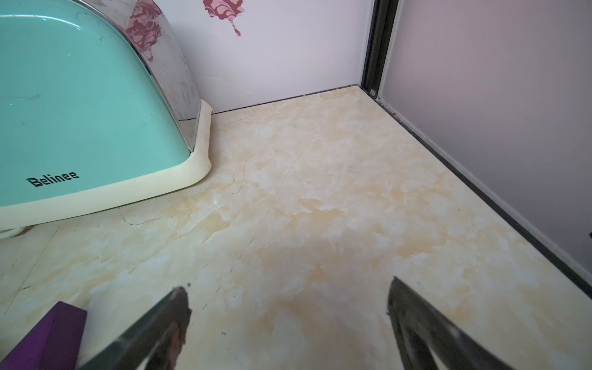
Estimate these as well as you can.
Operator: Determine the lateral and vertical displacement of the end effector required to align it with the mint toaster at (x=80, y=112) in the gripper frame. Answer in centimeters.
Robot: 18.9 cm left, 5.5 cm up
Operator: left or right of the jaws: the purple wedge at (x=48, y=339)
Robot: left
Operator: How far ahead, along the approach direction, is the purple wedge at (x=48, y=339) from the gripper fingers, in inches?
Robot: 0.7 in
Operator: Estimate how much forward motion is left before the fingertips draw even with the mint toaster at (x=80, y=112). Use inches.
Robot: 5.0 in
